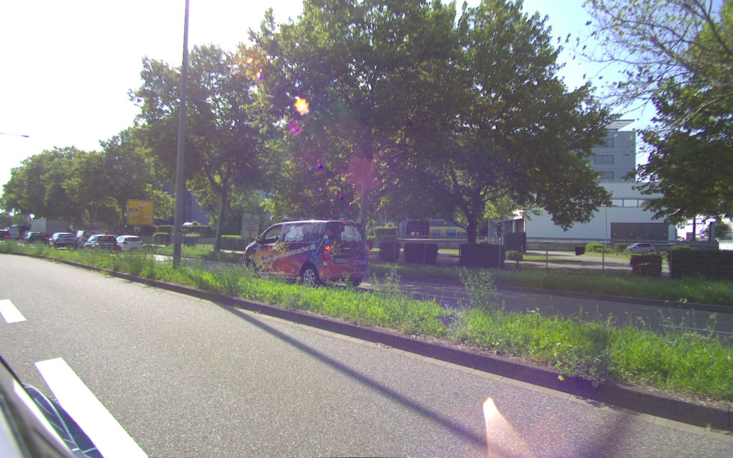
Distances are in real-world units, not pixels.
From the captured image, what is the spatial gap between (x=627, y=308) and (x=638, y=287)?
6.32 ft

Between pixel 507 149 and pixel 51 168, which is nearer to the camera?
pixel 507 149

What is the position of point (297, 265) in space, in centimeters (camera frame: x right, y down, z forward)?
(-178, 102, 1061)

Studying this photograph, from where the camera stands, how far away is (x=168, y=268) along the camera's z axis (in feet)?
38.3

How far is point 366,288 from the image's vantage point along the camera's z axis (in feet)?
36.1

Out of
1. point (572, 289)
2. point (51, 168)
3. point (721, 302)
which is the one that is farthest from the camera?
point (51, 168)

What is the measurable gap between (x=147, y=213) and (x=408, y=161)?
33.7m

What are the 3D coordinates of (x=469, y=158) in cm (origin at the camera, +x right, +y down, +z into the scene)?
(486, -298, 1698)

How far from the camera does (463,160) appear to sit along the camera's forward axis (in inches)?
700

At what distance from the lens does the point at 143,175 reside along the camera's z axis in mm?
44574

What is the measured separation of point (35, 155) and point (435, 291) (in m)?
80.1

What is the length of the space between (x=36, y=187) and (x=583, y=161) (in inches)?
3054

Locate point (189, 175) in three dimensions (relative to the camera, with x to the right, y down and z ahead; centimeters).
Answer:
(-1070, -315, 2379)

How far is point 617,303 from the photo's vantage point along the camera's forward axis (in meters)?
9.43

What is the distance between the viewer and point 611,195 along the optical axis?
72.1 feet

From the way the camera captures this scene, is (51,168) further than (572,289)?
Yes

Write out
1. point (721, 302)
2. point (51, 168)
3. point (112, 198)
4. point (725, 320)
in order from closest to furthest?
point (725, 320), point (721, 302), point (112, 198), point (51, 168)

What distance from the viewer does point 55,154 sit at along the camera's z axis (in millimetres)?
65897

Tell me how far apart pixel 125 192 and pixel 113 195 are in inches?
65.5

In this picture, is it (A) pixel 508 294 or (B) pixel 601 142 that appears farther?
(B) pixel 601 142

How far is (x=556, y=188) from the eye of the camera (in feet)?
73.4

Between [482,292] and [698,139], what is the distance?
50.0 ft

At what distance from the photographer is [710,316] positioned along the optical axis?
780cm
